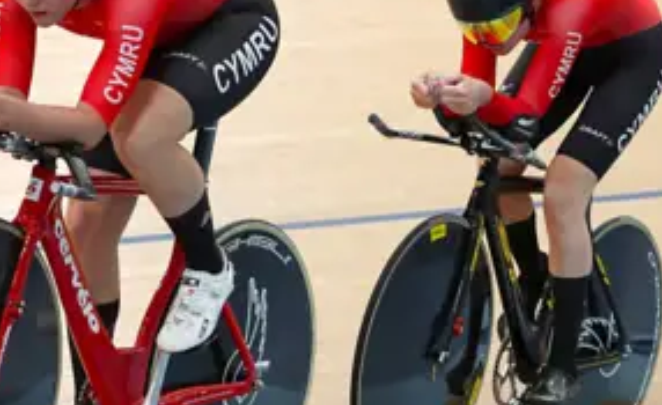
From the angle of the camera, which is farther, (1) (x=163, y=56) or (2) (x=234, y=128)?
(2) (x=234, y=128)

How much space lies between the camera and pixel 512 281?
7663 millimetres

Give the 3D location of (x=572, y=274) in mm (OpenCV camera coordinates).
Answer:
(488, 145, 7585)

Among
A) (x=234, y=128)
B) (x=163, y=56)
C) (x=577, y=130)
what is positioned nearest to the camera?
(x=163, y=56)

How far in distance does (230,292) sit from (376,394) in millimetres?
713

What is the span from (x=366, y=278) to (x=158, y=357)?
3606 mm

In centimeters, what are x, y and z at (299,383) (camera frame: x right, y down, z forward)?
(-6, 35, 730)

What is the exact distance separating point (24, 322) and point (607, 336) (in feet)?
7.15

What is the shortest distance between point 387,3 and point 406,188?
4263 mm

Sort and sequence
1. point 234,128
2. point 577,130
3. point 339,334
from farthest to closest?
point 234,128 → point 339,334 → point 577,130

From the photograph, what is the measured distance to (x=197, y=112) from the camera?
20.9 ft

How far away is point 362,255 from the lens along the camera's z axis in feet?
34.9

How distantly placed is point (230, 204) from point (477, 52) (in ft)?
13.1

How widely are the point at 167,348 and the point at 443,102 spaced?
75 centimetres

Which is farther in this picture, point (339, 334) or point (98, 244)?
point (339, 334)

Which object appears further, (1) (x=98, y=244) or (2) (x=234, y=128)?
(2) (x=234, y=128)

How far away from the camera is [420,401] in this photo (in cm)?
758

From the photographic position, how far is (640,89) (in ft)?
25.3

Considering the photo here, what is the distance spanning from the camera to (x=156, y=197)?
6.36m

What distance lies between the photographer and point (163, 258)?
10293mm

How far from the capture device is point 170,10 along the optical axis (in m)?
6.42

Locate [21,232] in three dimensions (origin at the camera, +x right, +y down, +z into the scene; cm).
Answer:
(-51, 5, 618)

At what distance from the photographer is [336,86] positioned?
14.0 meters
